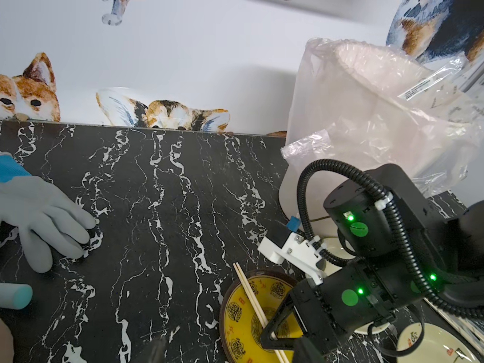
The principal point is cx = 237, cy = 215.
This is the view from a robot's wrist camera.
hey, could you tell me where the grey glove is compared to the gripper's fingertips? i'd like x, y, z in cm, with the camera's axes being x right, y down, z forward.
(-29.5, -6.7, 24.9)
